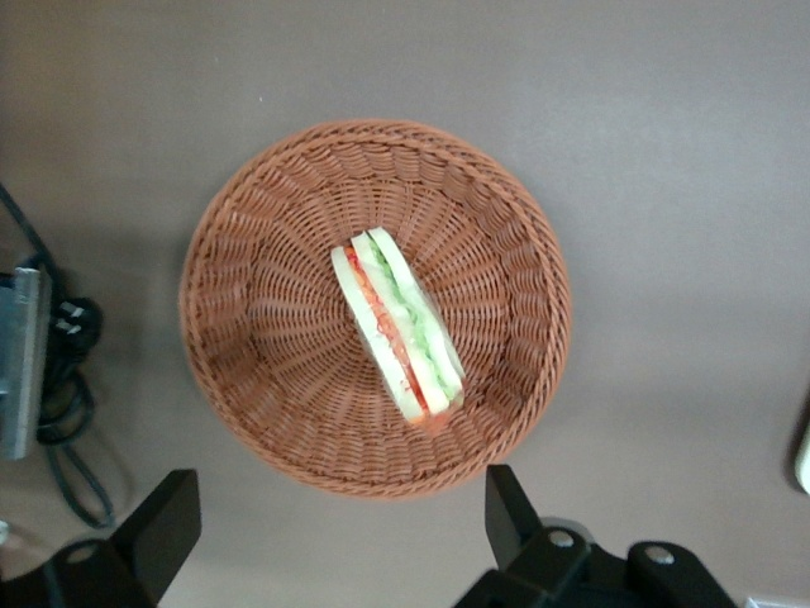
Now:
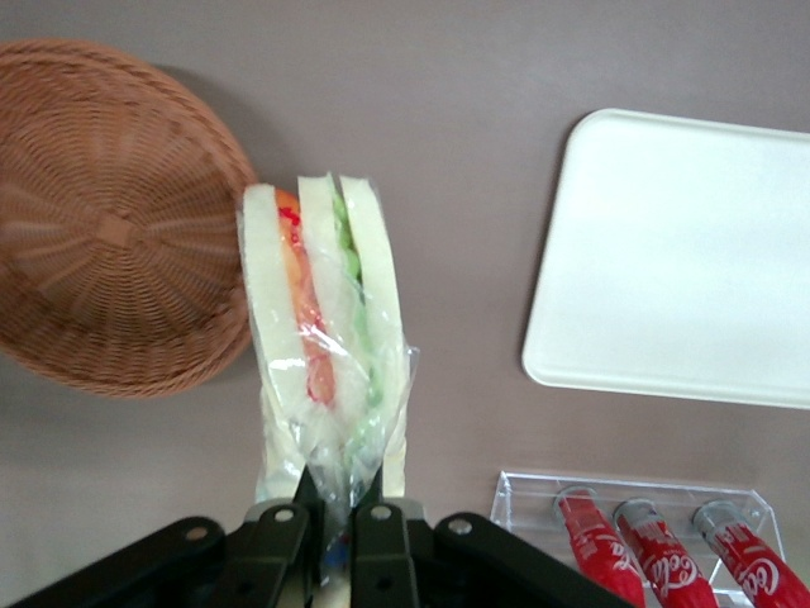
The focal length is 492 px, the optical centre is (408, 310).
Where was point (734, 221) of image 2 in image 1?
out of view
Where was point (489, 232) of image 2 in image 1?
[772, 326]
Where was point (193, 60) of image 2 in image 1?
[481, 140]
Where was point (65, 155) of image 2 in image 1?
[336, 233]
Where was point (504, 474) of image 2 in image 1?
[752, 601]
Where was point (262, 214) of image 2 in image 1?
moved
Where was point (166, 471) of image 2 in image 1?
[363, 579]
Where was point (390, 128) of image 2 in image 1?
[679, 214]
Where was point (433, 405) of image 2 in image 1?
[680, 517]
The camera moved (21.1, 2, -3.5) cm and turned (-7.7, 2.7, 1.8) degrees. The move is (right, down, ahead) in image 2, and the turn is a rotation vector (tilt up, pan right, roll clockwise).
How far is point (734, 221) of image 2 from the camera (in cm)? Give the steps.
Same point in image 1: out of view, so can't triangulate
Depth ≈ 45.4 cm
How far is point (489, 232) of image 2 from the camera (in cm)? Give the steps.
Same point in image 1: (772, 326)
Lens distortion: small
Without the rotation = (772, 326) rotated by (7.7, -2.7, -1.8) degrees = (739, 249)
Parallax in x = 739 − 489 = 250 px
Pixels from centre = 739 − 408 = 331 px
Depth = (focal length × move right − pixels from centre × move ahead) ÷ parallax = (492 × 21.1 − 331 × (-3.5)) ÷ 250 = (10381.2 − (-1158.5)) ÷ 250 = 11539.7 ÷ 250 = 46.2 cm
